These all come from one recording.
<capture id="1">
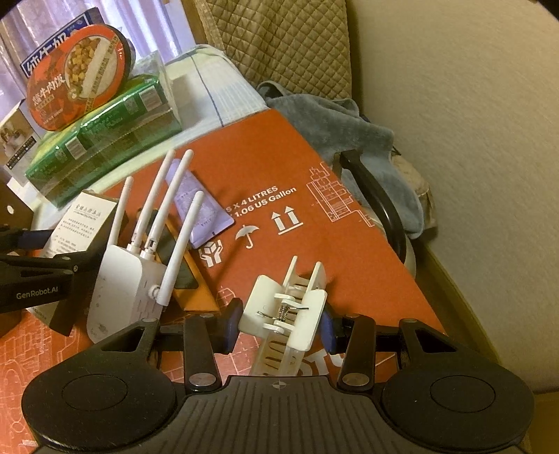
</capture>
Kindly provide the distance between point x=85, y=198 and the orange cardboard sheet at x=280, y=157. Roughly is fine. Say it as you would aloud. twenty-two centimetres
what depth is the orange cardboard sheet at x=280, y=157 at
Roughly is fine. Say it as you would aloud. twenty-eight centimetres
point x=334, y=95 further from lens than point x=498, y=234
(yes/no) yes
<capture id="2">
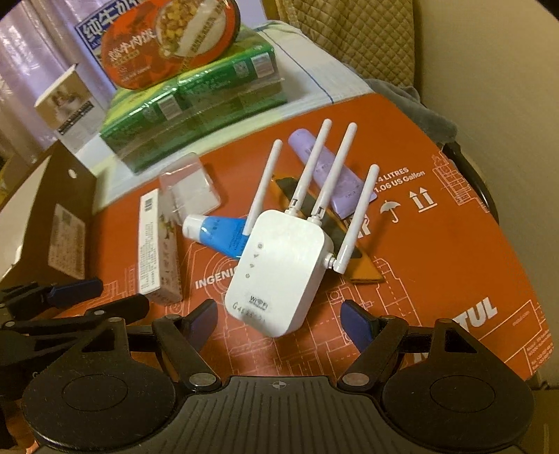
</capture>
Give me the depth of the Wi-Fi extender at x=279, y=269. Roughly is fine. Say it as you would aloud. eighteen centimetres
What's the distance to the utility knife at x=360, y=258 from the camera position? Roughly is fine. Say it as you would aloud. twenty centimetres
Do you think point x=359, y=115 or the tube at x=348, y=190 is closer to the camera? the tube at x=348, y=190
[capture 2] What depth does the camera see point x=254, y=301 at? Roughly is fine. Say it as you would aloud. nineteen centimetres
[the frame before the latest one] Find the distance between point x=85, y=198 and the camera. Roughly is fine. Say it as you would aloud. twenty-two centimetres
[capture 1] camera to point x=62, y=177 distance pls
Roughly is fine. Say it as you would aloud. twenty-nine centimetres
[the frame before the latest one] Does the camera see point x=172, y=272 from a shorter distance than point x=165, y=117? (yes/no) yes
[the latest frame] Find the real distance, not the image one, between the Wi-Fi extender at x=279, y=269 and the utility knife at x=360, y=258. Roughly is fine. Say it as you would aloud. seven centimetres
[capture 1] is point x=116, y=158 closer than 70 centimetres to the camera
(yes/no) yes
